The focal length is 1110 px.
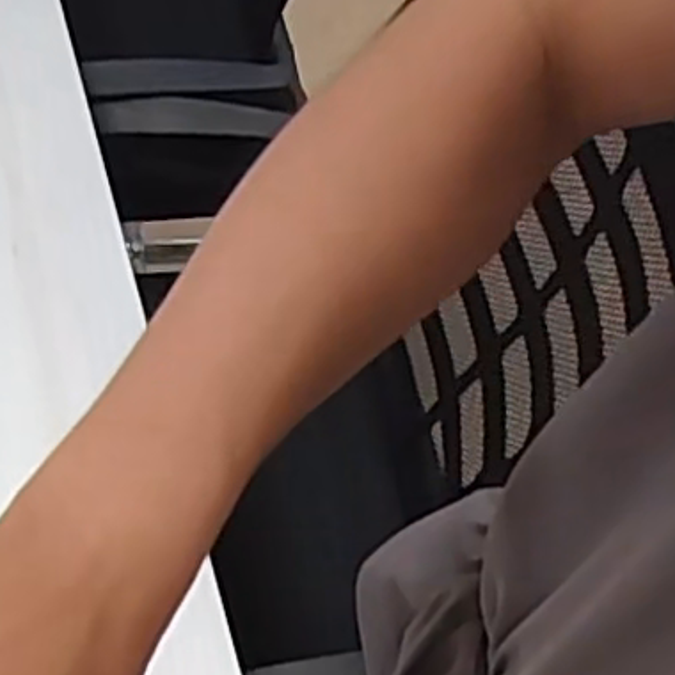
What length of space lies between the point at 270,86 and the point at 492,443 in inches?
16.33

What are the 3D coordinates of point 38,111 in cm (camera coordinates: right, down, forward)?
(-24.0, -18.0, 86.9)

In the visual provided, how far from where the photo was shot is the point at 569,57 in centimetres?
35.2

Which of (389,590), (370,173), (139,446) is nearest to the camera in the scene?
(139,446)

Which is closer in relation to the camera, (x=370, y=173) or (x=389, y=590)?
(x=370, y=173)

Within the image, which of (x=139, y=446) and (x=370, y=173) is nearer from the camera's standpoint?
(x=139, y=446)

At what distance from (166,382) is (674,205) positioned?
445mm

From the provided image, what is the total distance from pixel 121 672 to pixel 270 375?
0.300ft

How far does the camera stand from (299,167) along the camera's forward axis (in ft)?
1.15

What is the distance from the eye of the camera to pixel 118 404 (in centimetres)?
31.9

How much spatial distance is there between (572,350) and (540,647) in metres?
0.41

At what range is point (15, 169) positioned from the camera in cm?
83.8

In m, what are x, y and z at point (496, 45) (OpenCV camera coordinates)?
(0.048, -0.090, 0.353)

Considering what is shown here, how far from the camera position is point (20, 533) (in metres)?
0.30

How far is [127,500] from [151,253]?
126.9 cm

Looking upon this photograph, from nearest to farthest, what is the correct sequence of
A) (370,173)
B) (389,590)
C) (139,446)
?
(139,446) < (370,173) < (389,590)

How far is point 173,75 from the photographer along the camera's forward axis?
1000mm

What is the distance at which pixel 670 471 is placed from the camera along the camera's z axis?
0.33 m

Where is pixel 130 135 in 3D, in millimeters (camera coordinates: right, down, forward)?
(-184, -177, 970)

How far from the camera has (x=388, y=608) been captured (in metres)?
0.52

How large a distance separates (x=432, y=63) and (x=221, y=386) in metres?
0.13

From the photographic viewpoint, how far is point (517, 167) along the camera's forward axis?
364 mm
